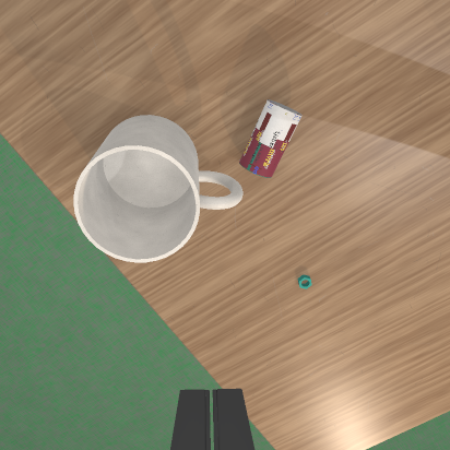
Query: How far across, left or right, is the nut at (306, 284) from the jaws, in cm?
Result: The left/right gap between the gripper fingers and the nut at (306, 284) measures 10.8 cm right.
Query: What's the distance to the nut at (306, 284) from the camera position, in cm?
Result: From the lens, the nut at (306, 284) is about 49.7 cm away.
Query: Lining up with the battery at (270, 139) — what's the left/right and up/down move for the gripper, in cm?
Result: The horizontal and vertical correction to target the battery at (270, 139) is 5.6 cm right and 0.8 cm up.
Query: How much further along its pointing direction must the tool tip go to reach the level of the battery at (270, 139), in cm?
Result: Along the tool axis, the battery at (270, 139) sits beyond the tool tip by 28.8 cm.
